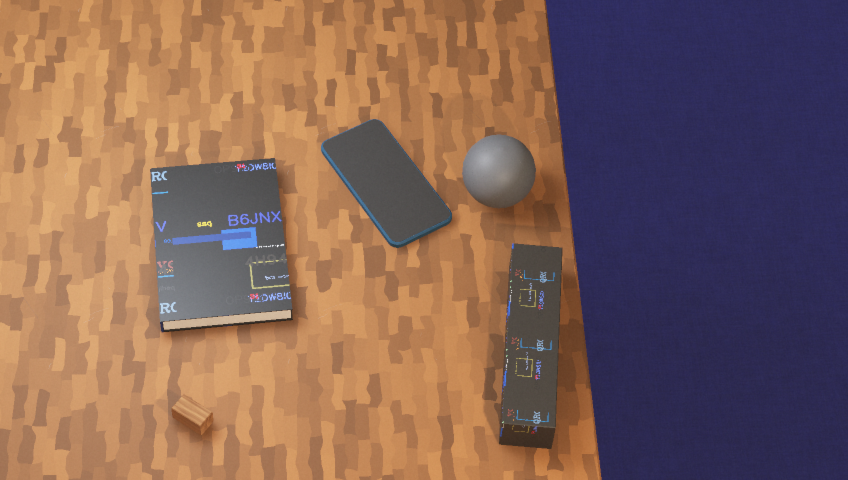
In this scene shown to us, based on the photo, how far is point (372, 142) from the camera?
177.1cm

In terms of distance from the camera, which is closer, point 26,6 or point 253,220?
point 253,220

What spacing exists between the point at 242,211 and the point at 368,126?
6.45 inches

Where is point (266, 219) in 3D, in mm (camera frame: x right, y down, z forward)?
(-148, -19, 1701)

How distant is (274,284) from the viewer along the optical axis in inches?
65.31

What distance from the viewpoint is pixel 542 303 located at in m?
1.634

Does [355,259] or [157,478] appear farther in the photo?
[355,259]

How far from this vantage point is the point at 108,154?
1760mm

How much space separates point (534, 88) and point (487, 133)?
0.077 meters

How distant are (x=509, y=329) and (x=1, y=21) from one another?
63.8cm

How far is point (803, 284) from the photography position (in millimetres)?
2585

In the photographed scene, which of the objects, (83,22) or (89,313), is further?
(83,22)

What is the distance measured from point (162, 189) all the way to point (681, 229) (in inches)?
43.64

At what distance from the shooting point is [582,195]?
2661 millimetres

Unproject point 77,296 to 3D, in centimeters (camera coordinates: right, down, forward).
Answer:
(-31.9, 5.2, 166.4)

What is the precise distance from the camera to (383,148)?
69.60 inches

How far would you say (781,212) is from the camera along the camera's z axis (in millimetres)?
2658

